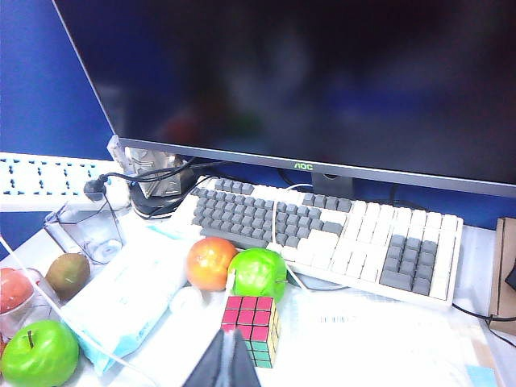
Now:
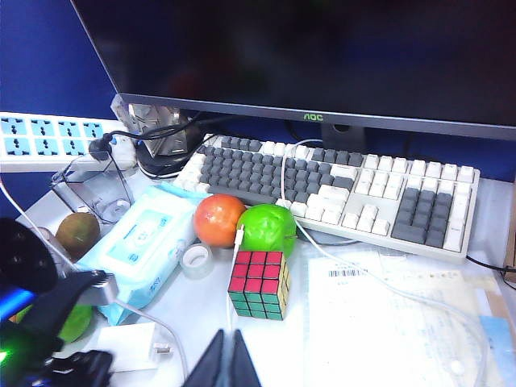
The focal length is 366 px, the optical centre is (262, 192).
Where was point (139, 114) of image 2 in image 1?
[135, 157]
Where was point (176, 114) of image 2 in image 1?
[171, 157]
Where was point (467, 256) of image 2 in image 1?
[453, 304]
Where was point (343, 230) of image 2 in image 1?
[332, 275]
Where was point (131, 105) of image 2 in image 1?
[127, 148]
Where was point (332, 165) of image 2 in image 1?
[322, 210]
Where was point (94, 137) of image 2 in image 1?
[90, 178]
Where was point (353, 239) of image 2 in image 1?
[342, 284]
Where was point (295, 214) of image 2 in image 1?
[286, 259]
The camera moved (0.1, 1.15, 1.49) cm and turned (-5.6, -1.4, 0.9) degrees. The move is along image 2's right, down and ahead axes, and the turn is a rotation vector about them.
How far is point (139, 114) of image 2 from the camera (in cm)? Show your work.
Match in image 1: (135, 157)
Lens distortion: small
Without the rotation = (135, 157) rotated by (5.6, 1.4, -0.9) degrees = (142, 123)
Parallax in y = 123 - 114 = 9 px, too small to triangulate
Depth ≈ 63.3 cm
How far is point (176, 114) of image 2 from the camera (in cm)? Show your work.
Match in image 1: (171, 157)
Lens distortion: small
Without the rotation = (171, 157) rotated by (5.6, 1.4, -0.9) degrees = (178, 122)
Parallax in y = 122 - 114 = 8 px, too small to triangulate
Depth ≈ 62.9 cm
